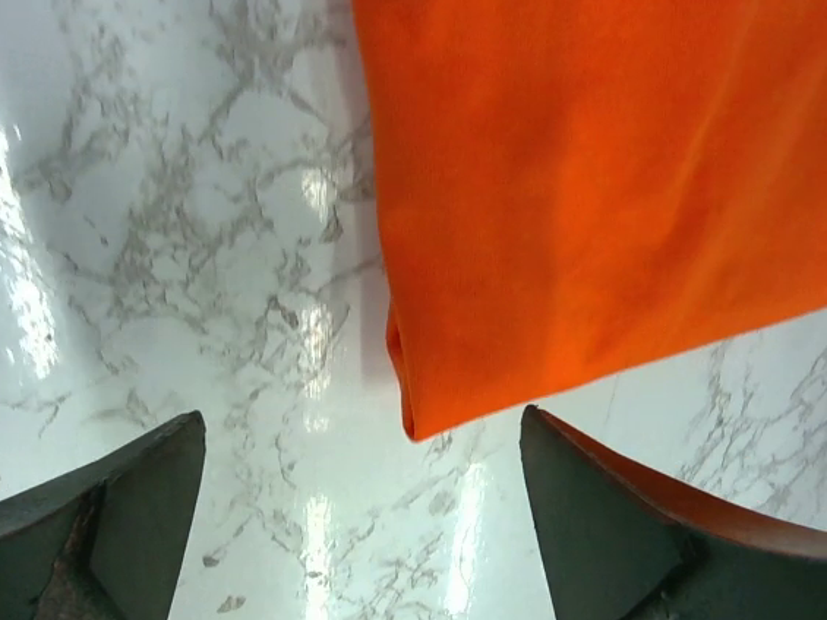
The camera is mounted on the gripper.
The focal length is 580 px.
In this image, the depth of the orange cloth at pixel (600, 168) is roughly 0.172 metres.
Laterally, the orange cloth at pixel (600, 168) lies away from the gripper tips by 0.072 metres to the right.
